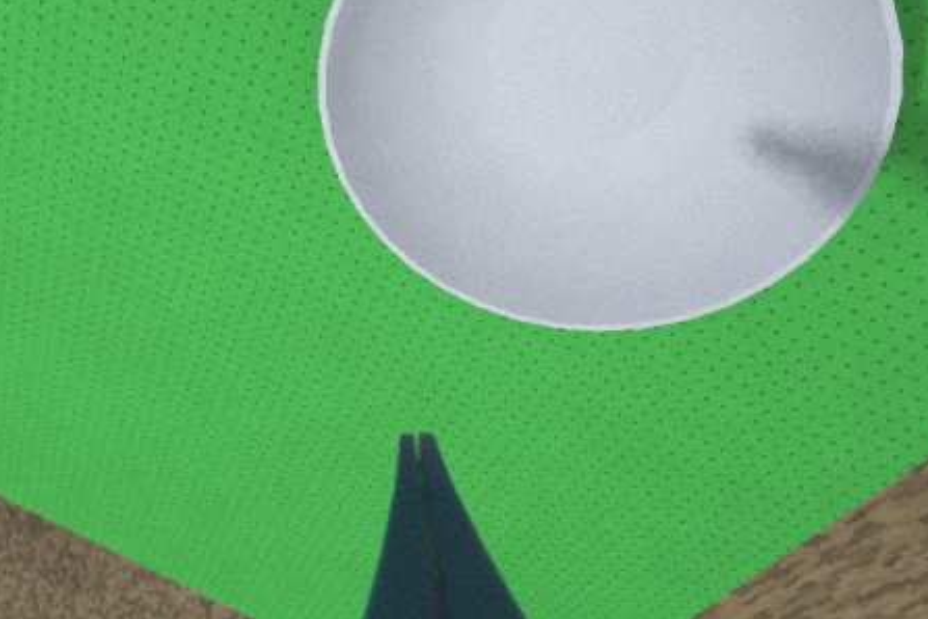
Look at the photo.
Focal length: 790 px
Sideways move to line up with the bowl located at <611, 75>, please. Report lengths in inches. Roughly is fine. Right: 4 inches
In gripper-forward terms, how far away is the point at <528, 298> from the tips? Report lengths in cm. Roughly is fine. 19 centimetres
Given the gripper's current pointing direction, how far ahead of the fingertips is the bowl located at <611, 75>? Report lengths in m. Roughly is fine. 0.21 metres
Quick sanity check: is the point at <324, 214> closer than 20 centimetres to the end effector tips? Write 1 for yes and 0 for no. 0
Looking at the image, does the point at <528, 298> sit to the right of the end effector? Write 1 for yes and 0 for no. 1
